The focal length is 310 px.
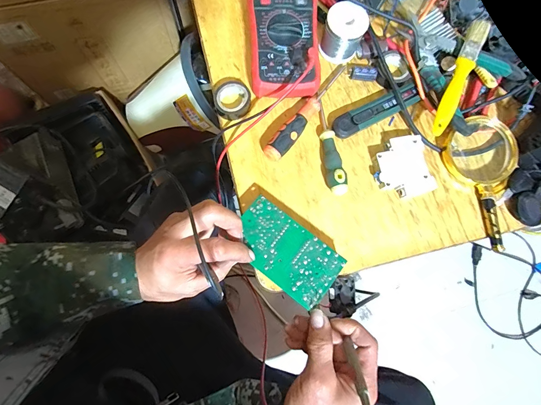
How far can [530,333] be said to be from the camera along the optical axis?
0.891 m

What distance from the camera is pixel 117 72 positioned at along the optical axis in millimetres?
784

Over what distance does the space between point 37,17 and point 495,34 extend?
788 millimetres

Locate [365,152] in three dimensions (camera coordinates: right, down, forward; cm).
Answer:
(12.6, -6.7, 40.4)

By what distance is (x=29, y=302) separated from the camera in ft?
0.928

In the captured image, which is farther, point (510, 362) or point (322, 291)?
point (510, 362)

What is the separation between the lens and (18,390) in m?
0.248

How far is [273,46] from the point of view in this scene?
0.383 meters

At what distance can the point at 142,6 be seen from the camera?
0.636 m

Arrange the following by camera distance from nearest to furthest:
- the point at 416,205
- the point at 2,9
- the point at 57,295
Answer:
the point at 57,295 < the point at 416,205 < the point at 2,9

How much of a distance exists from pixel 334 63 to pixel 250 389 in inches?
18.44

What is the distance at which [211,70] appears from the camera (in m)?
0.415

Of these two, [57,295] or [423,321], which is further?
[423,321]

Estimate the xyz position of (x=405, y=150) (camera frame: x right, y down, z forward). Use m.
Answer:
(0.171, -0.066, 0.386)

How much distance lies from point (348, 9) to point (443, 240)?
0.318m

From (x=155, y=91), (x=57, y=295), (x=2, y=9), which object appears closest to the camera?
(x=57, y=295)

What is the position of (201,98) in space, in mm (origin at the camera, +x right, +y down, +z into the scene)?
(-158, -239, 702)

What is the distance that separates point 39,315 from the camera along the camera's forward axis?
0.954 feet

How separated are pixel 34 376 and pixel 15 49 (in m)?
0.687

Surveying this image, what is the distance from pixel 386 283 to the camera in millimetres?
901

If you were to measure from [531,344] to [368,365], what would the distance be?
0.922 m

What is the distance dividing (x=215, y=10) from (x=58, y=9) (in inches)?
14.66
